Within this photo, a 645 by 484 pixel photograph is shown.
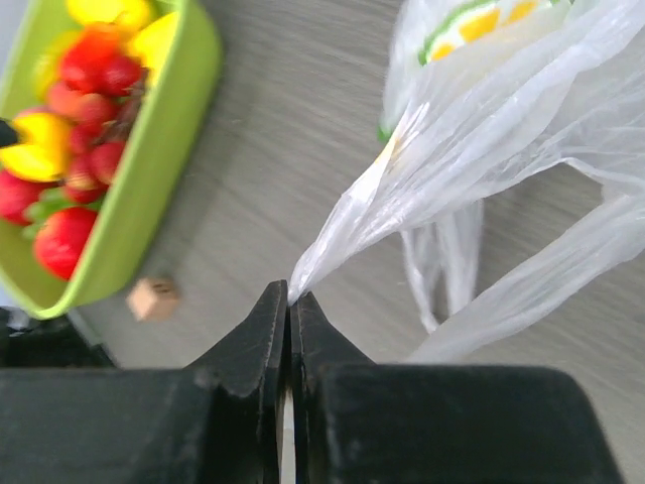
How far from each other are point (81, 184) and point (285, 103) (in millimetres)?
211

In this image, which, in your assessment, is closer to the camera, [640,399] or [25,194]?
[640,399]

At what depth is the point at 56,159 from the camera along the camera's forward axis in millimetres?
424

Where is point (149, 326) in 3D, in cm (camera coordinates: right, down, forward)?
(-17.8, 8.6, 43.6)

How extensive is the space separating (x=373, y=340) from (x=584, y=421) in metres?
0.290

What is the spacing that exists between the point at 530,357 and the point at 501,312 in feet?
0.100

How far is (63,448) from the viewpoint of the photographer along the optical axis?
2.9 centimetres

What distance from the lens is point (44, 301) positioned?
16.67 inches

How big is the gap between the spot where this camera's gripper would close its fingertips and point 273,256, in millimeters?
221

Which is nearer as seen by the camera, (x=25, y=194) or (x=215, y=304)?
(x=215, y=304)

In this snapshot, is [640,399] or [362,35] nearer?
[640,399]

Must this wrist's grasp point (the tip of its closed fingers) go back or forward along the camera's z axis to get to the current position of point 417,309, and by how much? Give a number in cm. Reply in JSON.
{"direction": "forward", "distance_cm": 15.5}

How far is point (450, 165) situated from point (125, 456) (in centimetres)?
13.7

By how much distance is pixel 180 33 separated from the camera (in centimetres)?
34.8

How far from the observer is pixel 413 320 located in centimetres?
30.4

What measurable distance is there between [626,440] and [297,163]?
281 mm

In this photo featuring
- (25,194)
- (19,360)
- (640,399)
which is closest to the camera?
(640,399)

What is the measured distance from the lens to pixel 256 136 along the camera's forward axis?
0.392 meters

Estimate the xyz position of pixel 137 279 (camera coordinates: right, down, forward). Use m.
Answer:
(-0.197, 0.040, 0.452)

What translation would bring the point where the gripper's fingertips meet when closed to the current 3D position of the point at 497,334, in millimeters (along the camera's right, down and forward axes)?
(120, 40, 128)

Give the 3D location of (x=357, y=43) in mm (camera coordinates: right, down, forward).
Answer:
(27, -158, 350)

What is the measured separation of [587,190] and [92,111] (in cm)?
41.5

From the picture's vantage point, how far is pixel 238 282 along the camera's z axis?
38.4 cm

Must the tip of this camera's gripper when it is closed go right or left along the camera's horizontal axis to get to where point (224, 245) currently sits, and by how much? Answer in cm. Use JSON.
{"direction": "left", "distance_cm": 7.9}

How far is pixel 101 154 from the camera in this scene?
0.387 metres

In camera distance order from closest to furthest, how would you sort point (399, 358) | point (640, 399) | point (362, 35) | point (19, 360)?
point (640, 399) < point (399, 358) < point (362, 35) < point (19, 360)

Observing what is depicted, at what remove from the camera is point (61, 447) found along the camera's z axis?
0.097ft
